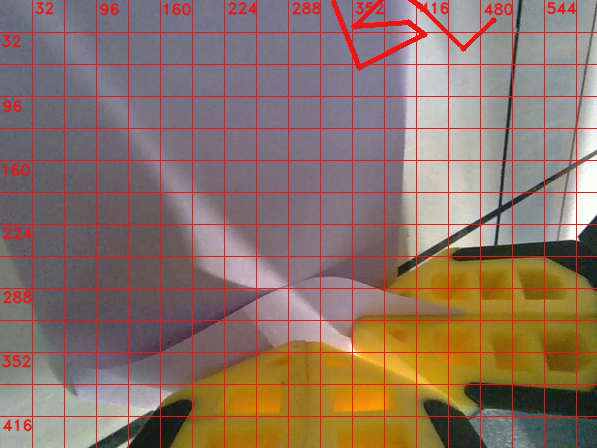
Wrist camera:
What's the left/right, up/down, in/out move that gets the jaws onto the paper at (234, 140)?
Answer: 15 mm to the left, 54 mm up and 10 mm forward
